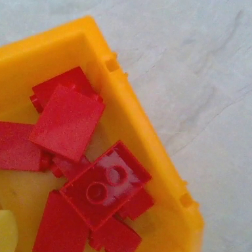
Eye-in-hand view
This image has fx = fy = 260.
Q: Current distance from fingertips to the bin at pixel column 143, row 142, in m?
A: 0.061
